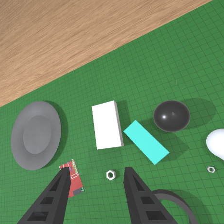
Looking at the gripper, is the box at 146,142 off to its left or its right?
Right.
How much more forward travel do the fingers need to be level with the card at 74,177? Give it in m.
Approximately 0.193m.
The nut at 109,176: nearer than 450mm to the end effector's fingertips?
Yes.
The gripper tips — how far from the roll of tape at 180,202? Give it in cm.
Approximately 23.9cm.
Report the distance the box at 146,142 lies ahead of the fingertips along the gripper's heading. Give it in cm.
Approximately 15.5cm.
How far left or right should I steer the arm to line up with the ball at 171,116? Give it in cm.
Right: 13.2cm.
